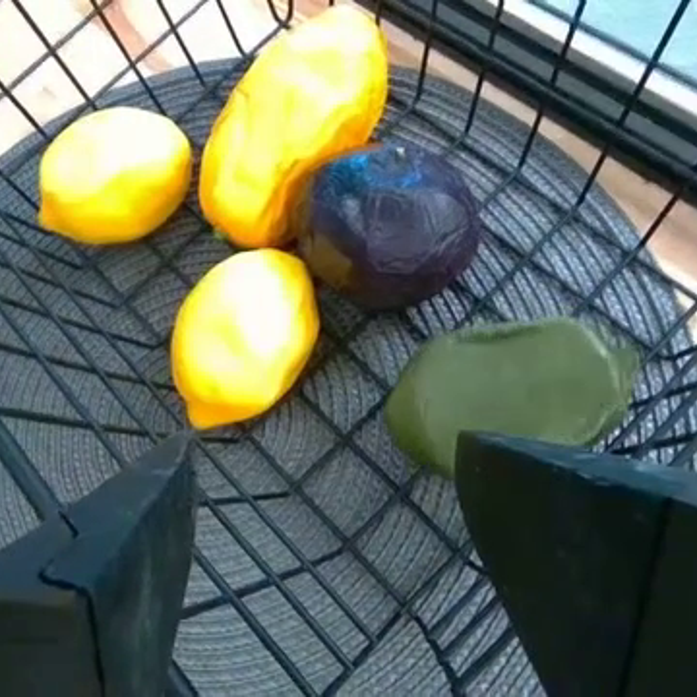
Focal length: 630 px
What's the depth to the purple fruit located at (386,210)? Answer in millimeters. Format: JSON
Answer: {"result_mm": 206}
What's the depth to the green avocado? Answer in millimeters. Format: JSON
Answer: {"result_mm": 190}
What's the depth to the basket? Answer in millimeters. Format: JSON
Answer: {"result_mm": 225}
What's the depth to the yellow lemon located at (248,316)? Answer in millimeters. Format: JSON
Answer: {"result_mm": 218}
I'm curious how wide the purple fruit located at (386,210) is. Answer in millimeters. Format: JSON
Answer: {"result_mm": 62}
What's the minimum gripper opening that fits around the yellow lemon located at (248,316)? Answer in millimeters. Format: JSON
Answer: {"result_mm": 54}
